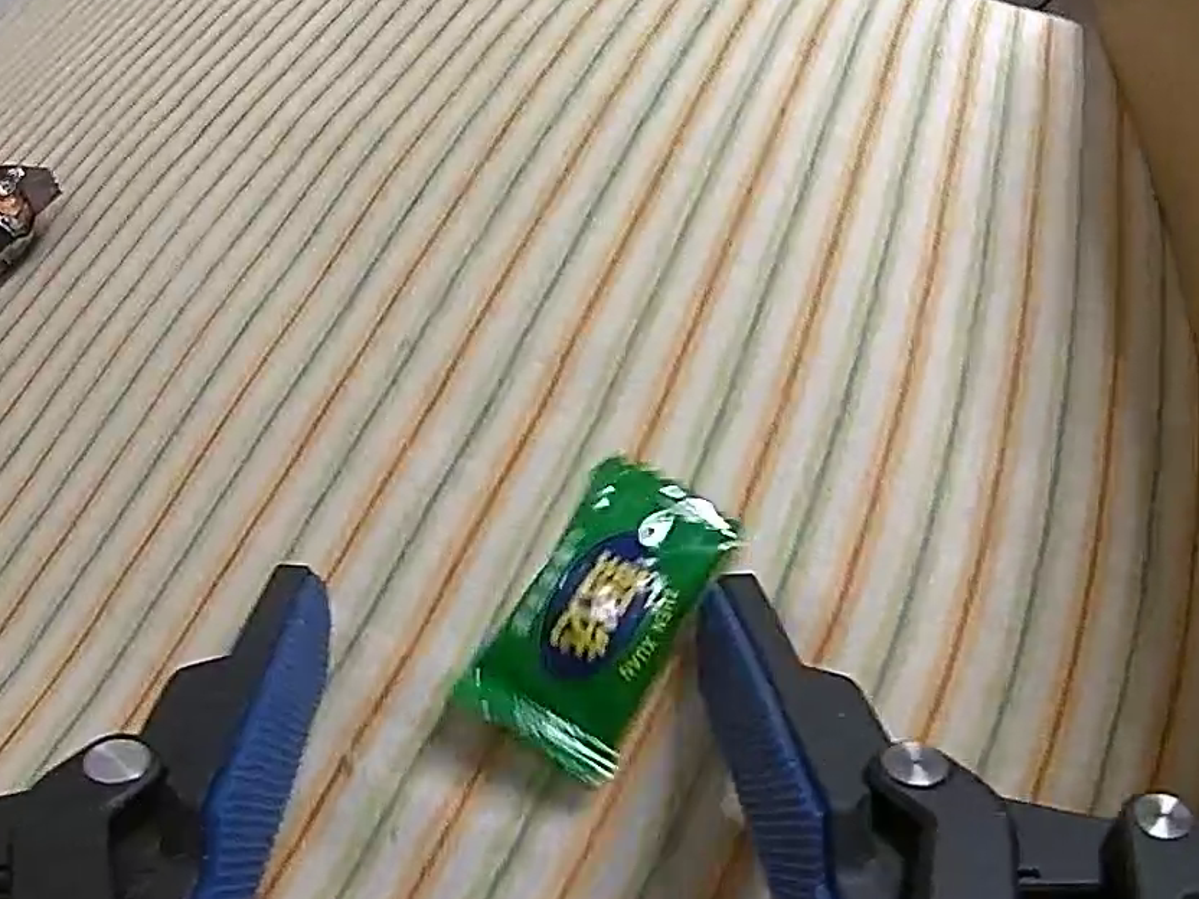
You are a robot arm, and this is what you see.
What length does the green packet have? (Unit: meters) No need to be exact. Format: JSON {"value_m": 0.04}
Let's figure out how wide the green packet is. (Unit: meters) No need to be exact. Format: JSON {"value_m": 0.02}
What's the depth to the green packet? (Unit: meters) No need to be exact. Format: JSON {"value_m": 0.11}
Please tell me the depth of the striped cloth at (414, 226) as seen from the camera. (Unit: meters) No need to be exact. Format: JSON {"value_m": 0.18}
